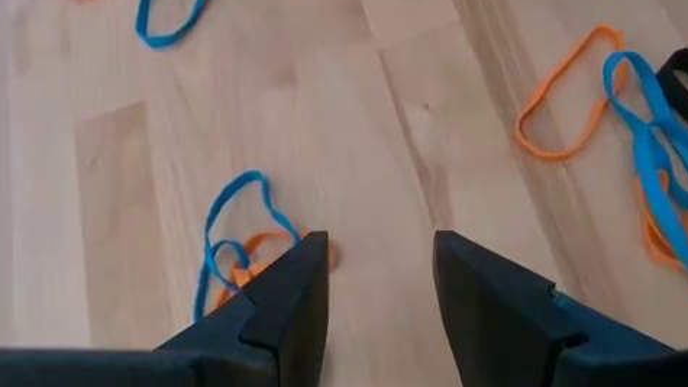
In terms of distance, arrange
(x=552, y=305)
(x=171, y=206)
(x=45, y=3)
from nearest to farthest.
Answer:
(x=552, y=305), (x=171, y=206), (x=45, y=3)

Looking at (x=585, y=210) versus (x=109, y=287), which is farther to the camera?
(x=109, y=287)

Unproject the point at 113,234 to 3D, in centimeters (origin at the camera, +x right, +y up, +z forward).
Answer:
(-12.8, -2.2, 25.9)

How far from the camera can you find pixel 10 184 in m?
0.282

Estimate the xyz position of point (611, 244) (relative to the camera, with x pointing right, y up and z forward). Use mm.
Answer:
(118, -22, 208)

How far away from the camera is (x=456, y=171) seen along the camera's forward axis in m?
0.229

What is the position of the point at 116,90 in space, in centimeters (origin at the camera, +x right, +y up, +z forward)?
(-13.9, 6.3, 28.3)

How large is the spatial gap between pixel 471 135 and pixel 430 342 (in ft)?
0.330

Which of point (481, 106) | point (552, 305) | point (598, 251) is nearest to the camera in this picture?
point (552, 305)

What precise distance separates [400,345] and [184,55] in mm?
205

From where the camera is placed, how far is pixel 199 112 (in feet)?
0.877

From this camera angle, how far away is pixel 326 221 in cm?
23.6

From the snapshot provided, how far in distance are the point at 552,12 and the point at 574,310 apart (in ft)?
0.708

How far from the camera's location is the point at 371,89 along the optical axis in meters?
0.249

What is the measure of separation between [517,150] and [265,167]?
0.420ft

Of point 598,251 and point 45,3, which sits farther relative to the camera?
point 45,3

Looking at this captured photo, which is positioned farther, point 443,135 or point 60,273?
point 60,273

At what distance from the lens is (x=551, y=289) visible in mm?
77

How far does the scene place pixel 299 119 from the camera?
25.3 centimetres

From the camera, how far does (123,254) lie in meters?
0.255

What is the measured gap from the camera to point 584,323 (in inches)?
2.55

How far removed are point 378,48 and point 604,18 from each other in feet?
0.376

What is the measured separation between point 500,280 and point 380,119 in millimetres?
173
